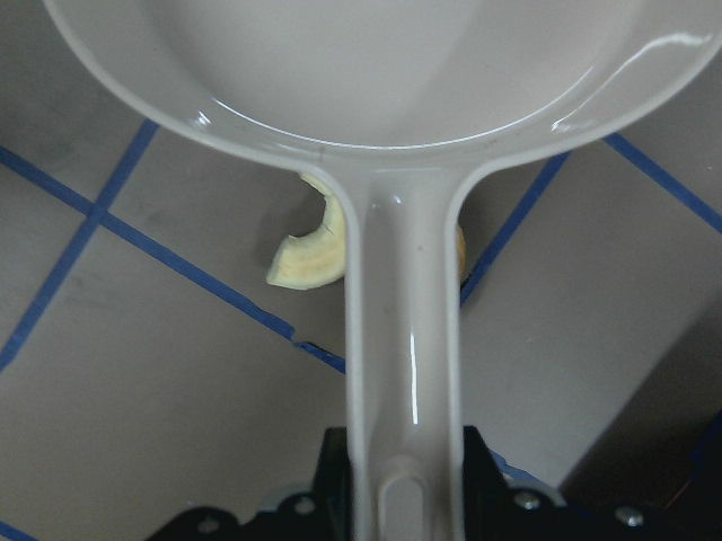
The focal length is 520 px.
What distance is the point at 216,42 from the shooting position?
20.0 centimetres

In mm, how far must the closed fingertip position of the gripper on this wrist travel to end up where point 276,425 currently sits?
236

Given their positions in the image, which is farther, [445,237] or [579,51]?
[579,51]

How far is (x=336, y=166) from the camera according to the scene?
158 mm

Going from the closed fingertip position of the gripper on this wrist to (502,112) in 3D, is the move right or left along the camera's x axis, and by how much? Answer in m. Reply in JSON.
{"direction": "right", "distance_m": 0.041}

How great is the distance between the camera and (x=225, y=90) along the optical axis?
8.07 inches

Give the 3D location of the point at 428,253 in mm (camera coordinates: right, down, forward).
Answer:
(18, -5, 147)

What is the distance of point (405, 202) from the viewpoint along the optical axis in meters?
0.15

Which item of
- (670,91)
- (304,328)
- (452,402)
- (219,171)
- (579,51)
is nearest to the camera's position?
(452,402)

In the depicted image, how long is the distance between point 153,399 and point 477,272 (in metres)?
0.24

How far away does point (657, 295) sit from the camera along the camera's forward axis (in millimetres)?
386

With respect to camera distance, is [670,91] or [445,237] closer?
[445,237]

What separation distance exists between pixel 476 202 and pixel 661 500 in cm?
27.9

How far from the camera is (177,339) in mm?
361

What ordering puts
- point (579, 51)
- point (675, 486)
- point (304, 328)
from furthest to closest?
point (675, 486) > point (304, 328) > point (579, 51)

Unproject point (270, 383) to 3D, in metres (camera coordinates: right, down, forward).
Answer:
(-0.066, 0.079, 0.372)

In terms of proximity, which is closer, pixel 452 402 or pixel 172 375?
pixel 452 402

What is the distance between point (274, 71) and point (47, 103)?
207mm

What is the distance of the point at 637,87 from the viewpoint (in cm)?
17.5

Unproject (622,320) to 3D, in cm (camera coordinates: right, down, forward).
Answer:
(19.2, 3.6, 38.7)

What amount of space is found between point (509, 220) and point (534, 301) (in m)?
0.06

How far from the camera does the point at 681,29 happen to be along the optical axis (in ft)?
0.57

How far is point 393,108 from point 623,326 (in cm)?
27.6

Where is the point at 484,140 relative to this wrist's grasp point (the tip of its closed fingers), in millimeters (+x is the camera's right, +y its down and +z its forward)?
(33, -107, 35)

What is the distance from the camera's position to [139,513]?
38.0 cm

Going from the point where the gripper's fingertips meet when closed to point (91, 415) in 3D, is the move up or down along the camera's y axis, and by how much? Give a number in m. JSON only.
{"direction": "down", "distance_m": 0.042}

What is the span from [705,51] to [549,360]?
0.852 ft
